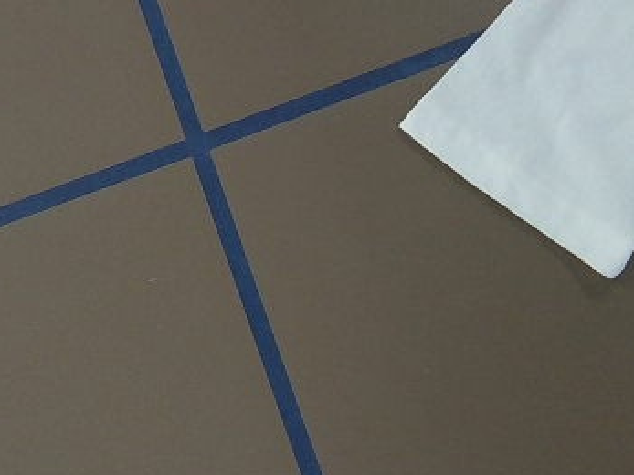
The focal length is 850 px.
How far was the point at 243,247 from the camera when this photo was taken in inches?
17.29

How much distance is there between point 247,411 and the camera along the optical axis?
0.431m

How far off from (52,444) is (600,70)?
0.340m

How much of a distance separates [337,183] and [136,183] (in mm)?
106

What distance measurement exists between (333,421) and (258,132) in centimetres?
15.3

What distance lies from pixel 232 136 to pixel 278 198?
41 millimetres

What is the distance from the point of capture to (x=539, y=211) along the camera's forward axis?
0.435 metres

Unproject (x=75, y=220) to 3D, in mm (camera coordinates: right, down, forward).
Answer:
(-127, -9, 444)

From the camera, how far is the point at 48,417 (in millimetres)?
434

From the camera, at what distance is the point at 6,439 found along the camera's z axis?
43.3 cm

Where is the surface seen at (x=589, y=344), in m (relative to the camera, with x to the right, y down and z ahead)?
(0.134, 0.052, 0.429)

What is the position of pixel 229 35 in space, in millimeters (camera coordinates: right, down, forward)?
(-47, -109, 451)

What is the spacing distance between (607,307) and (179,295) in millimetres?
214

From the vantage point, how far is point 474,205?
1.435 feet

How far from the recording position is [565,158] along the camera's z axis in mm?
438

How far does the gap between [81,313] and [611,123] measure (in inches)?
11.38

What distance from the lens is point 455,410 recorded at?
16.83 inches

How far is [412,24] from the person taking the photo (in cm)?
44.8
